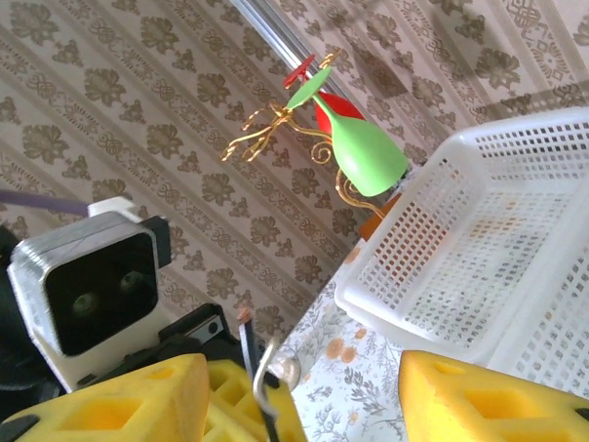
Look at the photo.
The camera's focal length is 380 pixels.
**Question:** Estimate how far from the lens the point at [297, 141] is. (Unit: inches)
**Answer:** 33.0 inches

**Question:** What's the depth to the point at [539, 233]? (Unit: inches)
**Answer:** 19.3 inches

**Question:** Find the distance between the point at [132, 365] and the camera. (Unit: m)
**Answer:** 0.171 metres

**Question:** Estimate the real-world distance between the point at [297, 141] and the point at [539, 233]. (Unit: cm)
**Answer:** 50.5 centimetres

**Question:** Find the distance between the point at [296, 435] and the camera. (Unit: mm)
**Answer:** 132 millimetres

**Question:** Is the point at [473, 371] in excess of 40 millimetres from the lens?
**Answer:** Yep

